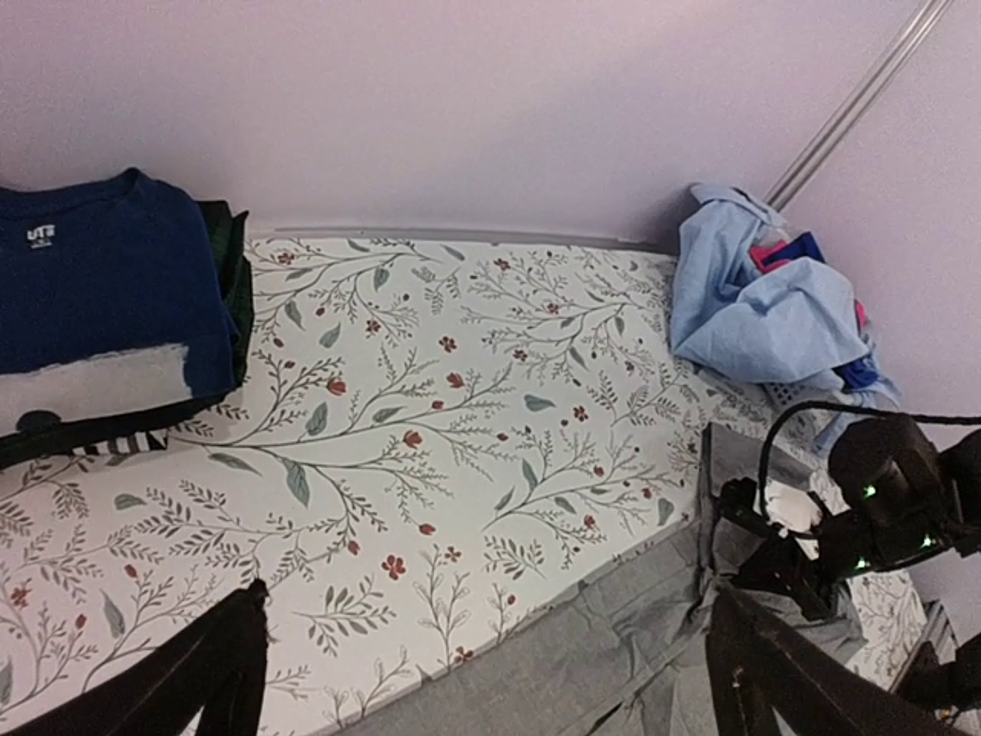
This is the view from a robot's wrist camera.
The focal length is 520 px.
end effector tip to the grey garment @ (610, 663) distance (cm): 32
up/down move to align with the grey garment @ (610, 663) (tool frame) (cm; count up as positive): -27
